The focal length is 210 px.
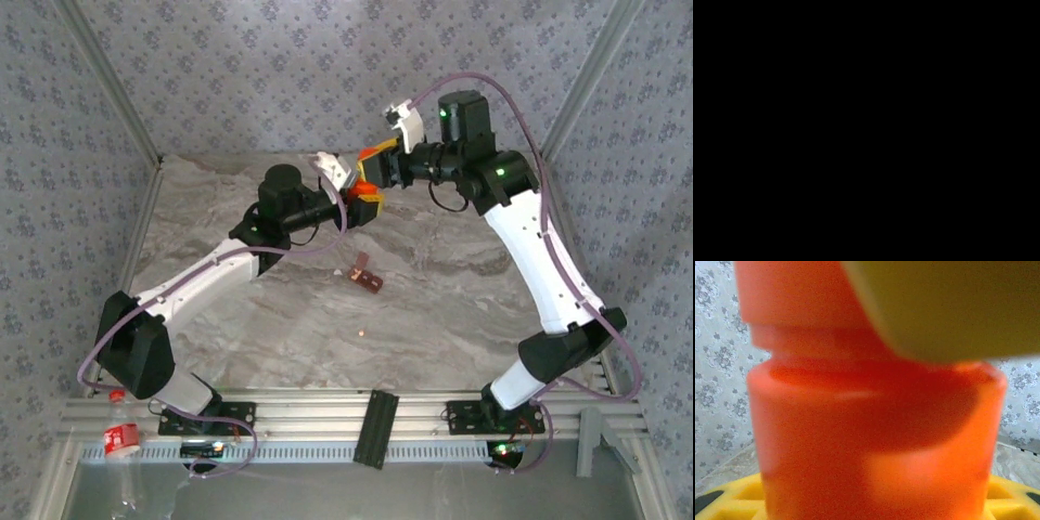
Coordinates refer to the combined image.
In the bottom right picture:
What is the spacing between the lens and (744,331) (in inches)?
18.77

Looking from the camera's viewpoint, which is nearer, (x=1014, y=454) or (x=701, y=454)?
(x=701, y=454)

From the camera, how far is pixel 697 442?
446 mm

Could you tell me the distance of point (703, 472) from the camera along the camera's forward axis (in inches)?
18.54

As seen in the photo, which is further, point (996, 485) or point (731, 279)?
point (731, 279)

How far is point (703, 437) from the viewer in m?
0.454

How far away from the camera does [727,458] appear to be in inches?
20.11

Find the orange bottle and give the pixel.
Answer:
[872, 440]

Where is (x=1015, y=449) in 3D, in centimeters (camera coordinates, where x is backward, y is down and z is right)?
(-56.8, 15.9, 39.3)

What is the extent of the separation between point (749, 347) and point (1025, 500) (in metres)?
0.565

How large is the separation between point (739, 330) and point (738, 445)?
11.26 inches

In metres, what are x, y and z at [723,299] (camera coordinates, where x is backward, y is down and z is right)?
(-0.420, -0.183, -0.295)

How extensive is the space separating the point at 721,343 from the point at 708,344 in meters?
0.027

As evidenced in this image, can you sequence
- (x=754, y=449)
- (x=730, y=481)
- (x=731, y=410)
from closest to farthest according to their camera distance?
(x=730, y=481) < (x=731, y=410) < (x=754, y=449)

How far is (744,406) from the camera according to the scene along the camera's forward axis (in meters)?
0.526

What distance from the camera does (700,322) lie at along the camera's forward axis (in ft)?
1.300

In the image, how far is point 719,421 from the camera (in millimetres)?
477

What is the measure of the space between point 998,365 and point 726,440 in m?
0.718
